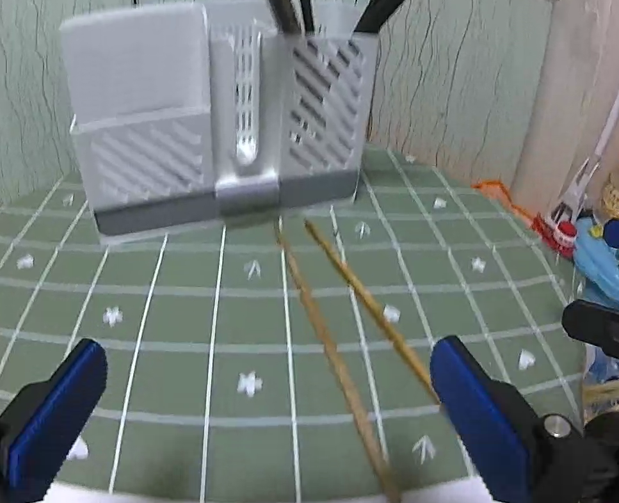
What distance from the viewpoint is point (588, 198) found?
75.2cm

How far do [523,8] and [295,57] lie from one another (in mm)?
716

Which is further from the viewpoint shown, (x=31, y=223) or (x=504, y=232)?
(x=504, y=232)

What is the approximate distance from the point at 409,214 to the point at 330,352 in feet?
0.622

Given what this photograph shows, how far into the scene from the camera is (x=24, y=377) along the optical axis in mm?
192

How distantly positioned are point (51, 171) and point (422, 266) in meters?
0.824

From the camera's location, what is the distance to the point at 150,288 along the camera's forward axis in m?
0.267

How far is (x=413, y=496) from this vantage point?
0.566ft

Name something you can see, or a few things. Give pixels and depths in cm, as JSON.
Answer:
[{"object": "white utensil holder", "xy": [220, 116], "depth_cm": 27.2}, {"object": "green checked cloth", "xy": [201, 321], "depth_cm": 25.1}]

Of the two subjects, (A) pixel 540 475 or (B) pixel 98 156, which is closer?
(A) pixel 540 475

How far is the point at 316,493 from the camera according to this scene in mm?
173

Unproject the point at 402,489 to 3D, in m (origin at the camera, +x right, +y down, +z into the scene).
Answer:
(0.052, 0.124, 0.176)

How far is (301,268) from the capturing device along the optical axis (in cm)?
30.1

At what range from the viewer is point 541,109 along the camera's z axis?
30.51 inches

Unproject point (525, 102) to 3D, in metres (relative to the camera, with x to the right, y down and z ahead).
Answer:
(0.521, -0.339, 0.781)

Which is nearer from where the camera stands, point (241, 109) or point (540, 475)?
point (540, 475)

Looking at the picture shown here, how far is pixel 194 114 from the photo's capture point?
25.7 centimetres

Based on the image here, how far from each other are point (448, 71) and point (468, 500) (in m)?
0.768
